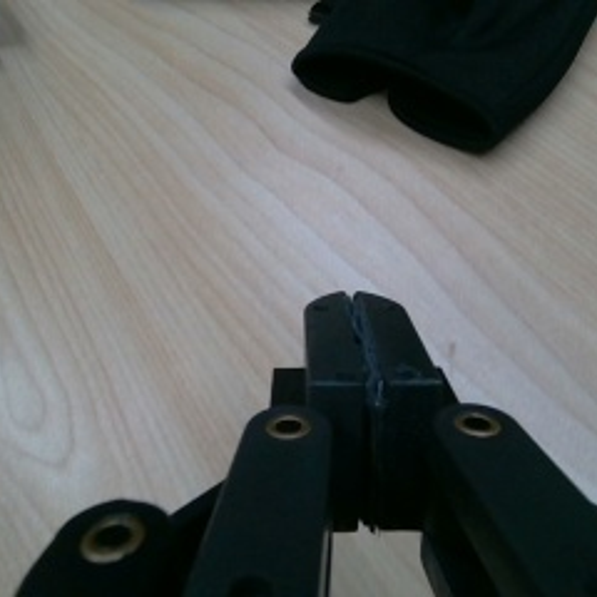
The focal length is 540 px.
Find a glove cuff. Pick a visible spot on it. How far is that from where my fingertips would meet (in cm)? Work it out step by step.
Where the fingertips would meet: at (347, 329), depth ≈ 11.2 cm
Glove cuff: at (456, 58), depth ≈ 20.1 cm
Forward = object depth - fingertip depth = 20.1 - 11.2 = 8.9 cm
Right of the fingertips ≈ 4.8 cm
Down from the fingertips ≈ -9.6 cm
Total distance = √(forward² + right² + down²) = √(8.9² + 4.8² + (-9.6)²) = 13.9 cm
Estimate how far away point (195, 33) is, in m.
0.235
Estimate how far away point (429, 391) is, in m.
0.073
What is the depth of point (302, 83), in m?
0.213
